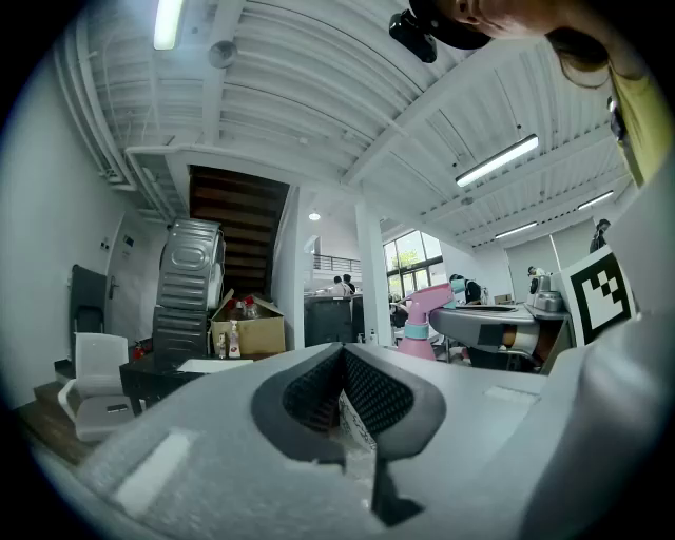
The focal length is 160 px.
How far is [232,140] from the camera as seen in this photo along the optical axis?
1238 mm

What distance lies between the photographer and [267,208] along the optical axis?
79.65 inches

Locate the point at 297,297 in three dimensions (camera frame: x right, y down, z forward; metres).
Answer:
(-0.404, 0.296, 1.525)

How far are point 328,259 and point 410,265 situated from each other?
3912 mm

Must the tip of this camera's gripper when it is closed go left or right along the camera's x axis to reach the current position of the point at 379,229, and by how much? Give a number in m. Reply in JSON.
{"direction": "right", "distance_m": 0.525}

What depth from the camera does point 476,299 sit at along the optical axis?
2.06 metres

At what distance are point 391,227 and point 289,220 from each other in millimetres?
6221

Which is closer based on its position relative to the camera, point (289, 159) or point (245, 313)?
point (245, 313)

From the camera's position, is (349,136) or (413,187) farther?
(413,187)

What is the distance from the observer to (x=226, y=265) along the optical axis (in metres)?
2.50

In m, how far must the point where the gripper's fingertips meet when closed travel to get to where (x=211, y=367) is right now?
1.19

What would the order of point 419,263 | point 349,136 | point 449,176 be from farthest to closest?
1. point 419,263
2. point 449,176
3. point 349,136

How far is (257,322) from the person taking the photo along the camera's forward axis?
1076mm

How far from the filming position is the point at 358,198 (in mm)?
2105

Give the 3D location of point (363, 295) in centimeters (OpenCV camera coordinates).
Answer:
(30.0, 34.4, 192.4)

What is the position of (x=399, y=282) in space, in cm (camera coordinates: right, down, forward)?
(291.0, 68.7, 740.0)

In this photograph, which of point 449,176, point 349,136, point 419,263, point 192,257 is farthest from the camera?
point 419,263

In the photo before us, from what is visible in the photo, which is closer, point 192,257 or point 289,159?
point 192,257

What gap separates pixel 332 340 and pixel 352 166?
2116 mm

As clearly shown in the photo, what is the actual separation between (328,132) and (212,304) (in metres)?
2.06

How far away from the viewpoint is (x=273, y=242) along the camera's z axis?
2.43m

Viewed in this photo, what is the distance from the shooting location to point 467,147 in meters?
1.33

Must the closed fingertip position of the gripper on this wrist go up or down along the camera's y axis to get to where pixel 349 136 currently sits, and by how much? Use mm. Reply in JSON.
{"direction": "up", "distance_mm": 1448}

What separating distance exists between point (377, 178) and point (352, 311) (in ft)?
6.16

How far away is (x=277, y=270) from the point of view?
2.52 metres

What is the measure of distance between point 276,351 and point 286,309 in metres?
0.69

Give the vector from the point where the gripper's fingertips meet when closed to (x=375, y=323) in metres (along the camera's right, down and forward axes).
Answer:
(0.400, 0.558, 1.568)
